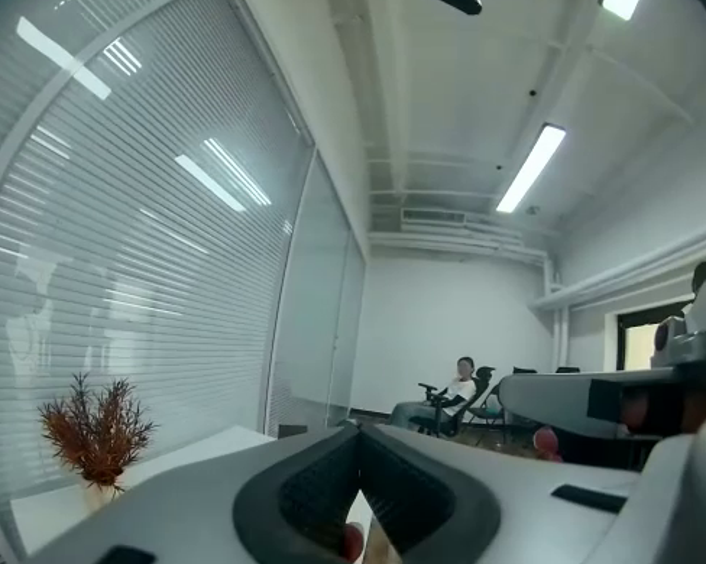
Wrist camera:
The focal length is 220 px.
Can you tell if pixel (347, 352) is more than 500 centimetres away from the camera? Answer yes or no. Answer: No.
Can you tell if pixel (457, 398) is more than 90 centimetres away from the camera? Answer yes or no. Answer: Yes.
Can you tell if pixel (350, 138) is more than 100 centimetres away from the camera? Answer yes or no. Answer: Yes.
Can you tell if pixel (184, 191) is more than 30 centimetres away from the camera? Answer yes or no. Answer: Yes.
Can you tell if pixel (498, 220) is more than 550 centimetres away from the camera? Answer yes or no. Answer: No.
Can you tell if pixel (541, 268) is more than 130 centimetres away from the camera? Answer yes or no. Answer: Yes.
